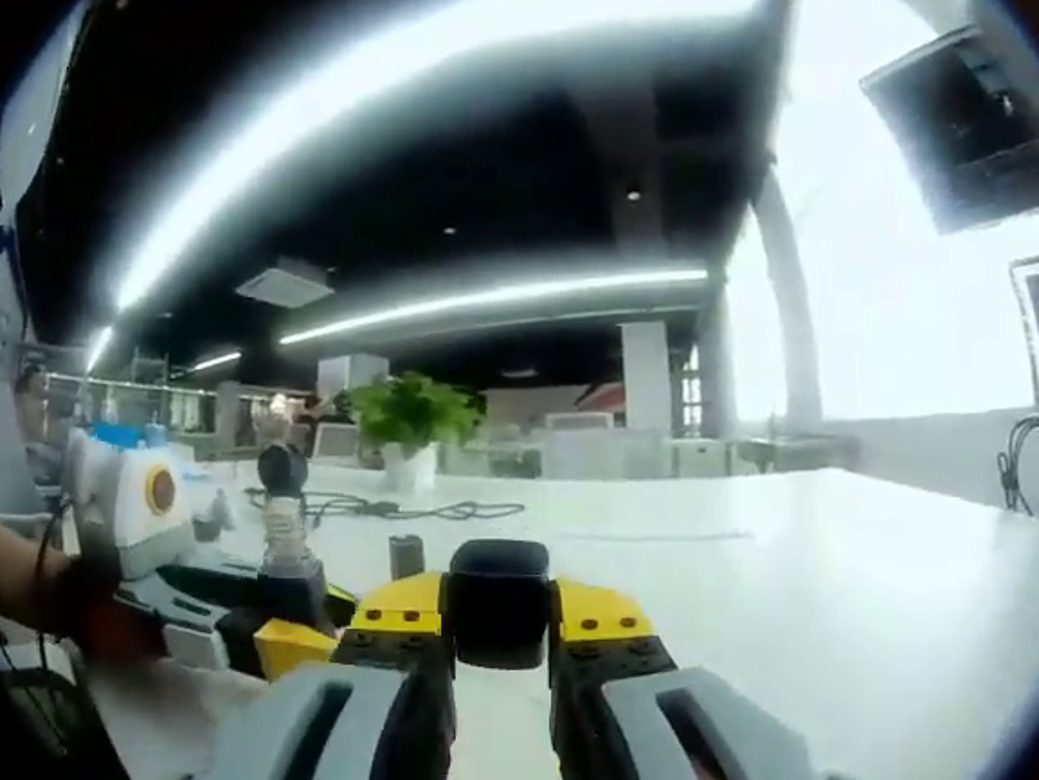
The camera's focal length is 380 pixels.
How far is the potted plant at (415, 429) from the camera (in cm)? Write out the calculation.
Real span ≈ 27.8 cm
Edges: (374, 444), (478, 409)
Span in pixels = √((478 - 374)² + (444 - 409)²) = 110 px
Distance = focal length · real span / span in pixels = 380 · 27.8 / 110 = 96.0 cm
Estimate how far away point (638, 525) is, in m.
0.597
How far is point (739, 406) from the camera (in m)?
3.320
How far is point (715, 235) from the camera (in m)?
3.073
